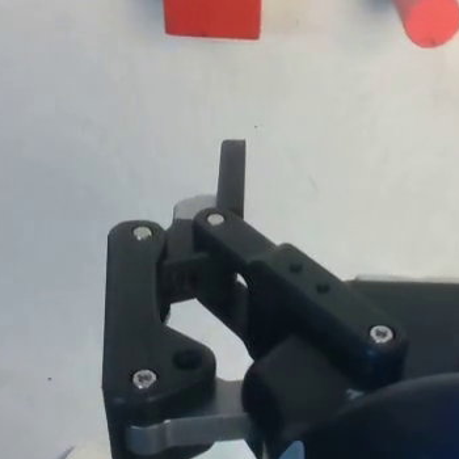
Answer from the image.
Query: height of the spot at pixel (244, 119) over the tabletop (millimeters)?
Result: 0
